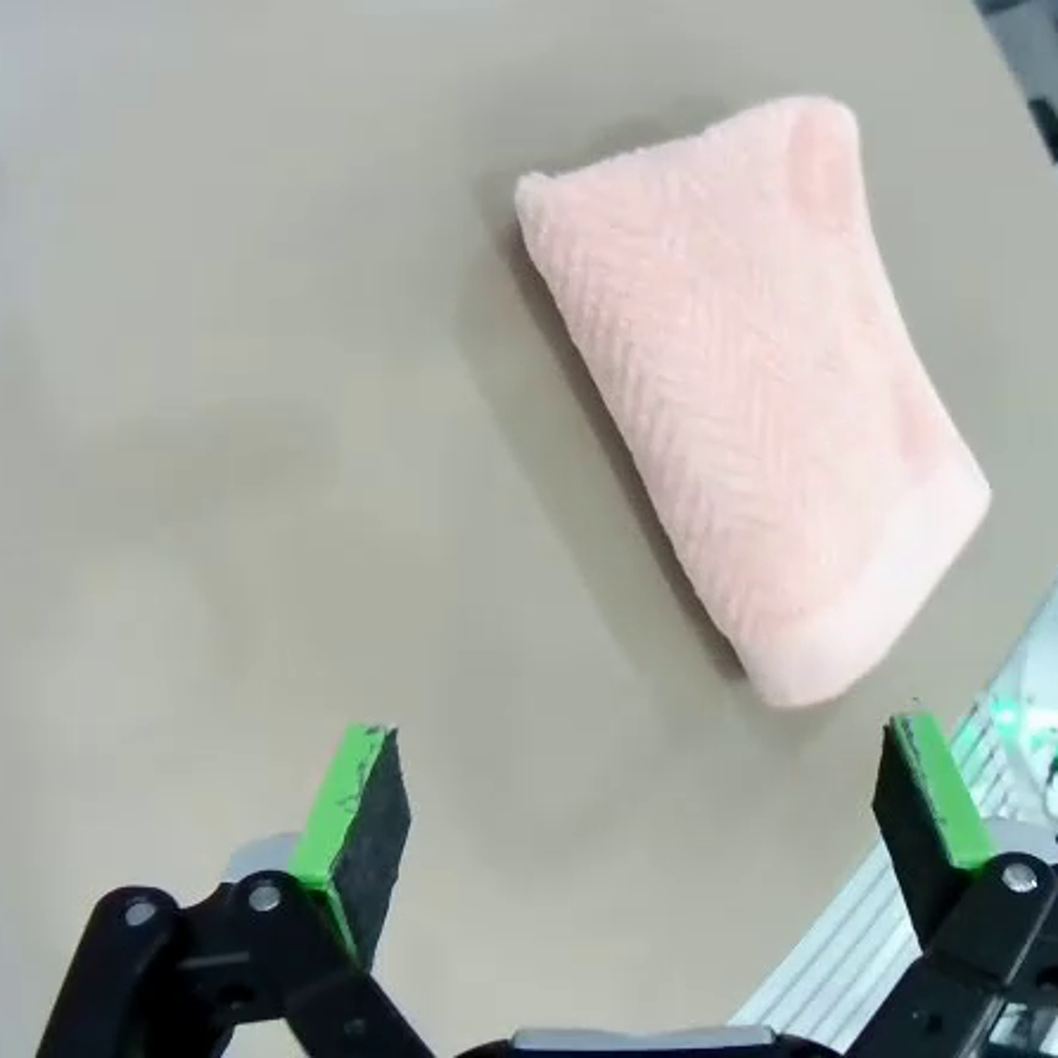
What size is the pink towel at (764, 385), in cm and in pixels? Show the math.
Actual size ≈ 25.0 cm
Opposite edges: (676, 144), (868, 670)
Apparent size = sqrt((868 - 676)^2 + (670 - 144)^2) = 560 px
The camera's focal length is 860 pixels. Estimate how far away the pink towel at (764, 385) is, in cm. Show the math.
Depth = focal length * actual size / apparent size = 860 * 25.0 / 560 = 38.4 cm
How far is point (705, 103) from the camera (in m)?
0.460
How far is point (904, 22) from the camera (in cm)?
63.1
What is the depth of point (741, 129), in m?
0.375
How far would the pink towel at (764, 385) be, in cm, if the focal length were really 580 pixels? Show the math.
Depth = focal length * actual size / apparent size = 580 * 25.0 / 560 = 25.9 cm
